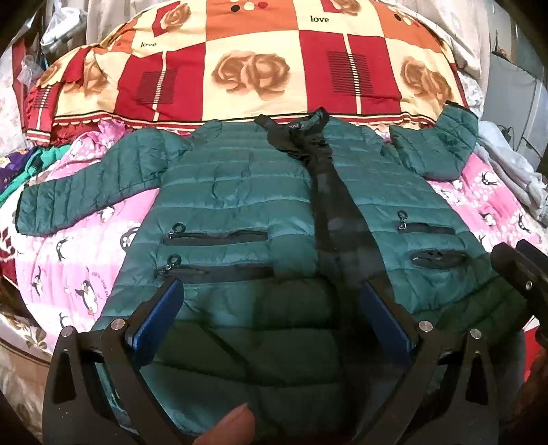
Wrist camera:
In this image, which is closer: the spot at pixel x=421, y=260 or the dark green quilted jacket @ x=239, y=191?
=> The spot at pixel x=421, y=260, by the look of it.
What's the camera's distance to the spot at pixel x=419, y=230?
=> About 0.217 m from the camera.
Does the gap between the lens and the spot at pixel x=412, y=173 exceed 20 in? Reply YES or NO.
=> NO
